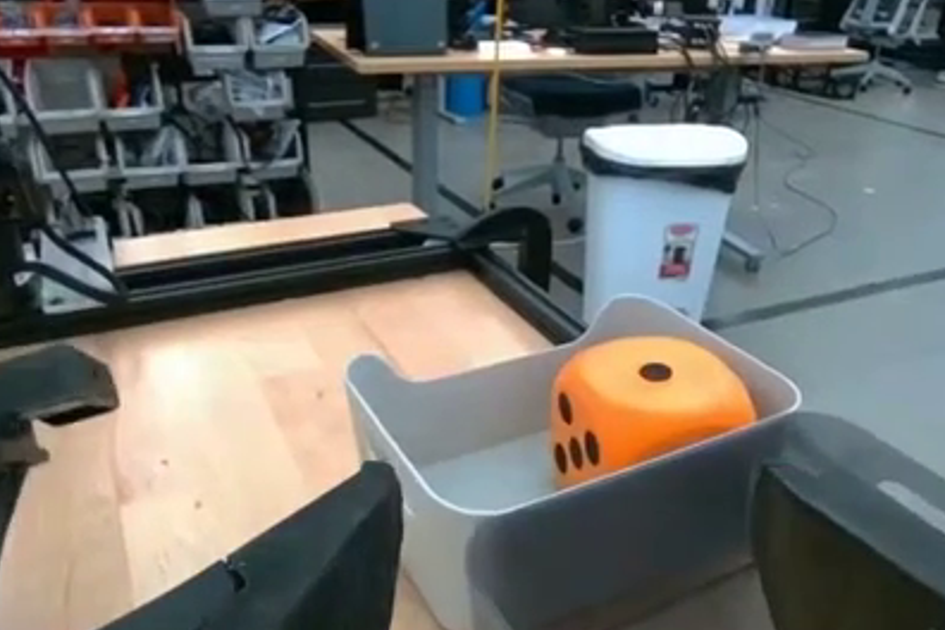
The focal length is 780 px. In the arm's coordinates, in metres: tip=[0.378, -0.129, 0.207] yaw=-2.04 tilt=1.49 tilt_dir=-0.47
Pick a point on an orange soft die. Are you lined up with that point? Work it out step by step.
Orange soft die: at (650, 404)
Going straight down, the gripper lands: below the image
Error right in the image ≈ 0.059 m
Error up in the image ≈ 0.219 m
Image right, in the arm's axes = (cos(yaw), sin(yaw)) = (cos(-2.04), sin(-2.04)) = (-0.452, -0.892)
Image up, in the arm's axes = (-sin(yaw), cos(yaw)) = (0.892, -0.452)
Move = error right · image right + error up · image up = 0.059 · (-0.452, -0.892) + 0.219 · (0.892, -0.452) = (0.169, -0.152) m
Goal = tip + move = (0.378, -0.129) + (0.169, -0.152) = (0.547, -0.281) m
Distance to move = √(0.169² + (-0.152)²) = 0.227 m
Lined up (within 0.02 m)? 0.227 ≥ 0.02, so no
